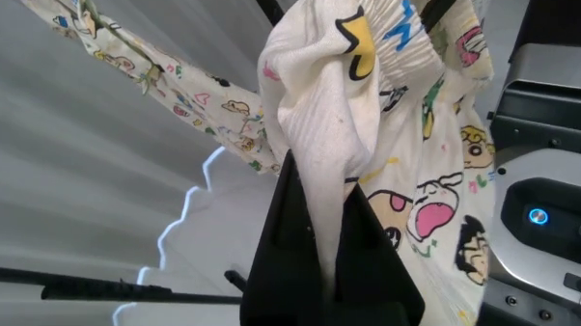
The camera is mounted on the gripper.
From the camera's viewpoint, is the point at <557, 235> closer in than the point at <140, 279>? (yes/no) yes
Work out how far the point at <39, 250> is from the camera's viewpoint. It's 106.1 centimeters away.
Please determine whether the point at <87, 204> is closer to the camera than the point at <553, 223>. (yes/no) no
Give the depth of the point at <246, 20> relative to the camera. 144.3 centimeters.
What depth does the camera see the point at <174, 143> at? Estimated at 135.3 centimeters.
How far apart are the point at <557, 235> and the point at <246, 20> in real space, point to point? roughly 143.1 centimeters
